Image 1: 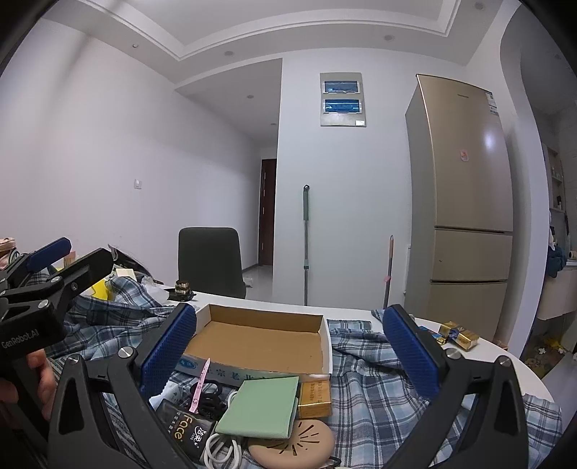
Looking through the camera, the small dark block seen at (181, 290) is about 0.58 metres away.
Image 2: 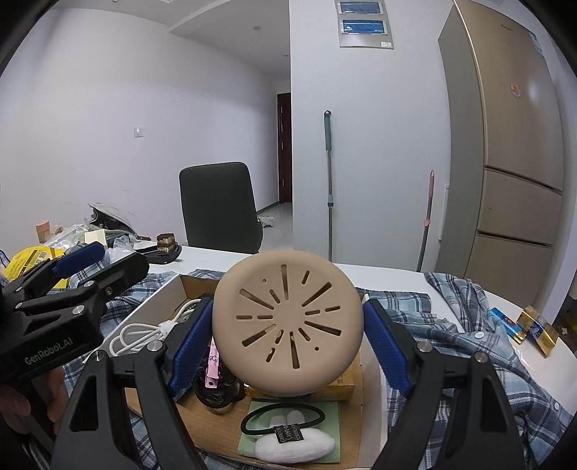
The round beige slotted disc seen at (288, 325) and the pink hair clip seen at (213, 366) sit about 0.10 metres from each other.
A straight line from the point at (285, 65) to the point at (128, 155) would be 2.80 metres long.
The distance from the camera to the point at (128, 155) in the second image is 1.36 metres.
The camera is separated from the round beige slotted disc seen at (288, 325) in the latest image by 0.10 metres.
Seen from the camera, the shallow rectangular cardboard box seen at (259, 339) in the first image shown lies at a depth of 0.38 metres.
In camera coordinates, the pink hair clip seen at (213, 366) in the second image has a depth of 0.15 metres.
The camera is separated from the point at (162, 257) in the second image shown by 0.41 metres.
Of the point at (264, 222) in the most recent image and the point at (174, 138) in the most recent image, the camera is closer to the point at (174, 138) in the most recent image.
